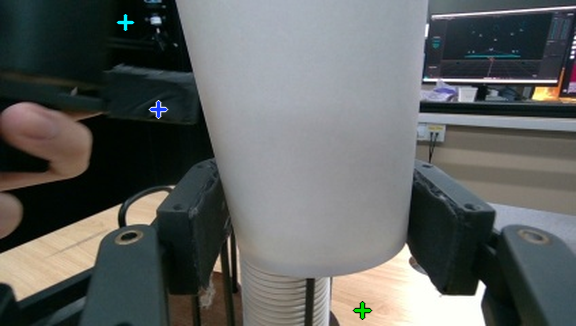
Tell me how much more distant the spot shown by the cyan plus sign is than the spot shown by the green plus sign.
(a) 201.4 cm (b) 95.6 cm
(b) 95.6 cm
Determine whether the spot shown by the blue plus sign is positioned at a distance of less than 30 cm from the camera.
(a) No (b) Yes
(b) Yes
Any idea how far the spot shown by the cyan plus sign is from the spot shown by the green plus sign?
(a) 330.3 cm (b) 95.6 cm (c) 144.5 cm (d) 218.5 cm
(c) 144.5 cm
